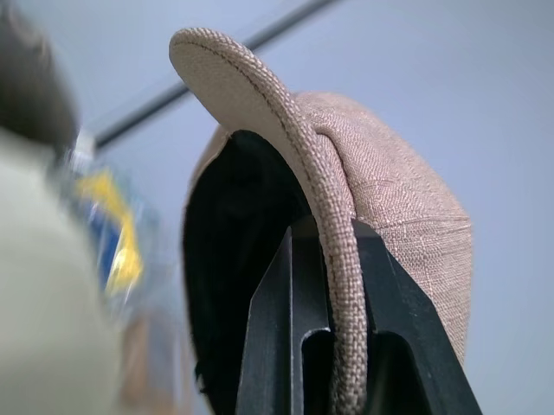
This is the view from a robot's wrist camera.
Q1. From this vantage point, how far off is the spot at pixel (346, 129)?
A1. It's 12.2 centimetres away.

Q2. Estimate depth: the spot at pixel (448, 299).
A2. 10.6 centimetres, roughly.

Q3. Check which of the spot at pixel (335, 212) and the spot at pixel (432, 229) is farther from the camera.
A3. I think the spot at pixel (432, 229).

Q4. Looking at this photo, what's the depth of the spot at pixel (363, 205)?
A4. I'd say 10.4 centimetres.

